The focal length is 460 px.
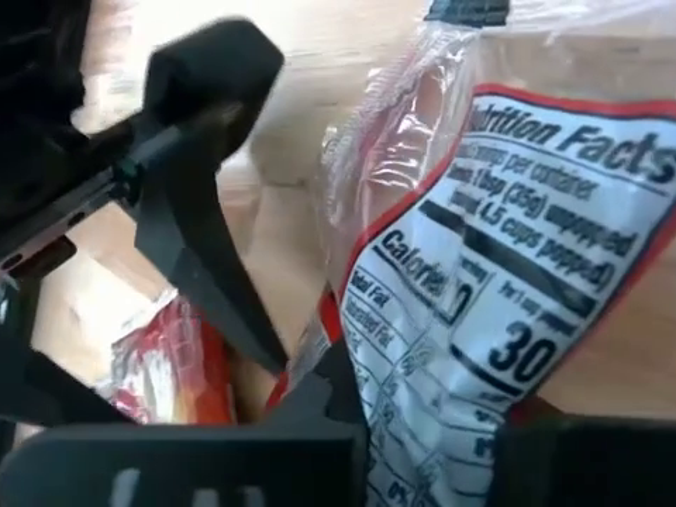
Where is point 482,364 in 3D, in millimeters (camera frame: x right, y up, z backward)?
(20, -15, -63)

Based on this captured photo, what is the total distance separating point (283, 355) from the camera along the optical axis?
14.1 cm

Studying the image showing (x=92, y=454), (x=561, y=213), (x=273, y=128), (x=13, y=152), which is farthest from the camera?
(x=273, y=128)

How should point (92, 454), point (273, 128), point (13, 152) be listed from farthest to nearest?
1. point (273, 128)
2. point (13, 152)
3. point (92, 454)

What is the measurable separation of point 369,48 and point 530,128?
111 millimetres

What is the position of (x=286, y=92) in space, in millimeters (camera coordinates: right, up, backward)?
(-22, 69, -193)

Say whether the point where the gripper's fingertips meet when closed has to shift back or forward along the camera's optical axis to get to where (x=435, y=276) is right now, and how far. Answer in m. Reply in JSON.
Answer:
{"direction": "back", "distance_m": 0.036}

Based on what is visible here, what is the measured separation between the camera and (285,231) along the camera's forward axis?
0.604 ft

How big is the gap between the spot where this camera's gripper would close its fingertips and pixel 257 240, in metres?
0.102

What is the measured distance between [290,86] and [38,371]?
0.457 ft

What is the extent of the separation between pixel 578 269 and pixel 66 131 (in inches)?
5.32

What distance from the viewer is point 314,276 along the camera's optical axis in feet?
0.557

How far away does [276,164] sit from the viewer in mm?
193

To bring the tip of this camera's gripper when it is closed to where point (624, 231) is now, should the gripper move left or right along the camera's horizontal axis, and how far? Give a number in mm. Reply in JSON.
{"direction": "right", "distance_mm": 25}

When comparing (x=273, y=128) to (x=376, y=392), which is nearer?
(x=376, y=392)

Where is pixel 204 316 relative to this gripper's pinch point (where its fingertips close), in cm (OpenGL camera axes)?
(-5.4, -0.1, -3.7)

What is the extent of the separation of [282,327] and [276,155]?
0.238 ft

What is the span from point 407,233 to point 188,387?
139 mm

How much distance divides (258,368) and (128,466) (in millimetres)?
155

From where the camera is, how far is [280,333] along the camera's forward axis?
0.179 meters

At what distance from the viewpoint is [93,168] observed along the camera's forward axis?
0.445ft

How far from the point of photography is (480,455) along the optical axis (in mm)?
60

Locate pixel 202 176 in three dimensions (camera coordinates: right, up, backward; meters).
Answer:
(-0.042, 0.024, -0.140)

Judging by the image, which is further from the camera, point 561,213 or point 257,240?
point 257,240

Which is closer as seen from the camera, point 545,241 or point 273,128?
point 545,241

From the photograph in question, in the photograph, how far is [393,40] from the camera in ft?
0.504

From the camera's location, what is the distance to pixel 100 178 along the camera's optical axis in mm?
138
